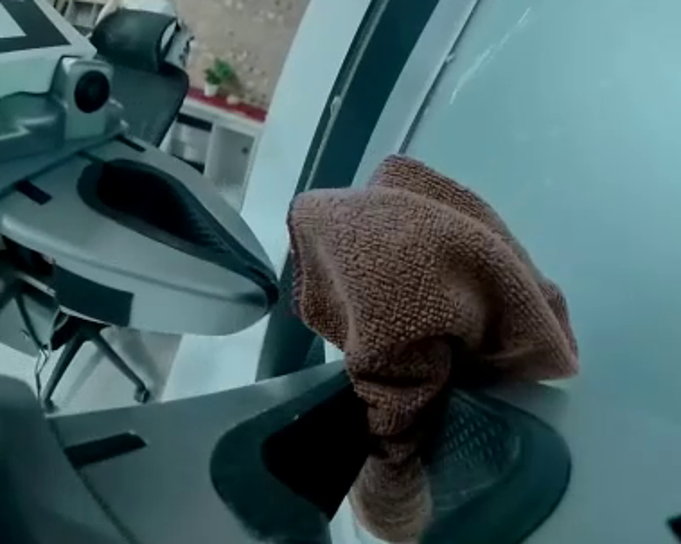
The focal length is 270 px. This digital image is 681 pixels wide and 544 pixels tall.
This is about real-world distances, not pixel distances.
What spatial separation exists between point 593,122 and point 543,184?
0.052 meters

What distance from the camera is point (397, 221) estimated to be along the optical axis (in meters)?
0.078

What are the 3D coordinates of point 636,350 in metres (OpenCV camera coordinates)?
(0.126, 0.042, 0.075)

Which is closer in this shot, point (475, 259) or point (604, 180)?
point (475, 259)

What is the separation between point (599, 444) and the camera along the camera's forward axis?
0.271ft

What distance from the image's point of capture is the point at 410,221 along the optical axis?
0.253ft

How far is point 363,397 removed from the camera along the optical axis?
84mm

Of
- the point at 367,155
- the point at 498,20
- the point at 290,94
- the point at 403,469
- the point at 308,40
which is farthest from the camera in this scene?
the point at 290,94

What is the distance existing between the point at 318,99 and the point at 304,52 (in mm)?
224

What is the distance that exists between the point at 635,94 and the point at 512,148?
0.325ft

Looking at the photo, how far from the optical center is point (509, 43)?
178 mm

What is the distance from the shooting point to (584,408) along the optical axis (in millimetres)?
95

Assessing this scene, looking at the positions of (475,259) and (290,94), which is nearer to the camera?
(475,259)

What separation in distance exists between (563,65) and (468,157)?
0.389 ft

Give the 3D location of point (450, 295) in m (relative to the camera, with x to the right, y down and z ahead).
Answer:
(0.030, 0.007, 0.072)

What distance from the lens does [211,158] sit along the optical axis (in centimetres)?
222.1

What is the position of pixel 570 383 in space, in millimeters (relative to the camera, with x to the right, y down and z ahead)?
(113, 63, 106)

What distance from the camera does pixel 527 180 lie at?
0.501 ft

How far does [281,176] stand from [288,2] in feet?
4.998

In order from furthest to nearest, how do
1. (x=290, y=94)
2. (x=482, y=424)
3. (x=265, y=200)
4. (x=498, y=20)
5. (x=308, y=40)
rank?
(x=265, y=200), (x=290, y=94), (x=308, y=40), (x=498, y=20), (x=482, y=424)

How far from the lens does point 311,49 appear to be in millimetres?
982

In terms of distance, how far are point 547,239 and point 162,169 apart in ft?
0.706

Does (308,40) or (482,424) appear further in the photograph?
(308,40)
